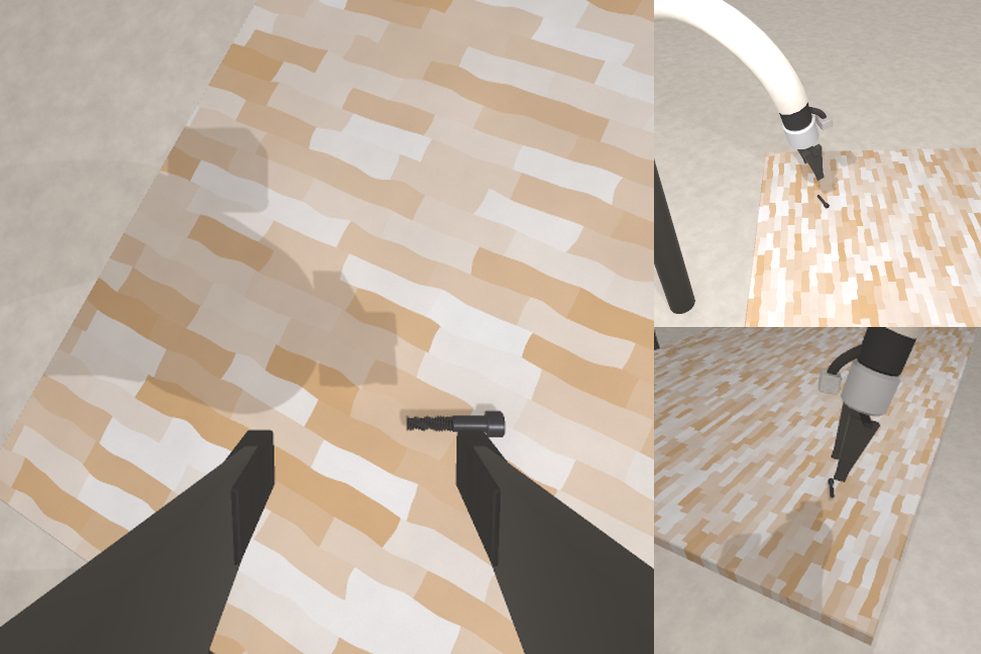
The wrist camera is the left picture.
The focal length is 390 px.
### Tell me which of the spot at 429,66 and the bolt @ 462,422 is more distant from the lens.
That's the spot at 429,66.

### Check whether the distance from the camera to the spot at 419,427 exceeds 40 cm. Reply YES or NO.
NO

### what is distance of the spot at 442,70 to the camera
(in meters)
It's roughly 0.225 m from the lens.

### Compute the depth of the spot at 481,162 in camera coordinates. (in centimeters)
Somewhere near 21.1 cm.

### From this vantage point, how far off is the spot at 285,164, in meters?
The depth is 0.237 m.

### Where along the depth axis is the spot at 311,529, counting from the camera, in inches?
Roughly 7.9 in from the viewpoint.

